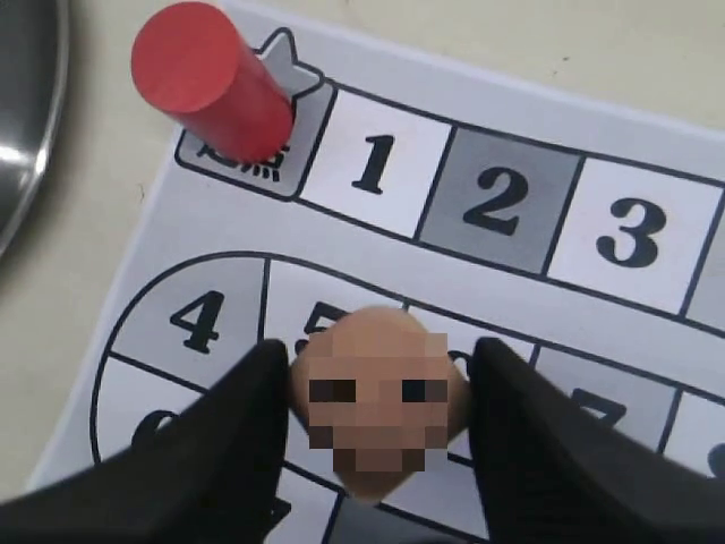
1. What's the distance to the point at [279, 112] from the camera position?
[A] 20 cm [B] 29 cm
[A] 20 cm
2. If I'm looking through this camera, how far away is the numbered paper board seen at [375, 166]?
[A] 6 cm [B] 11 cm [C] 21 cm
[C] 21 cm
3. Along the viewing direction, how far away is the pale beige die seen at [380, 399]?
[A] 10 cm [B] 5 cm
[A] 10 cm
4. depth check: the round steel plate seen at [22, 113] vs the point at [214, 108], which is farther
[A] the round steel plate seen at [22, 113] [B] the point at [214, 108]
[A] the round steel plate seen at [22, 113]
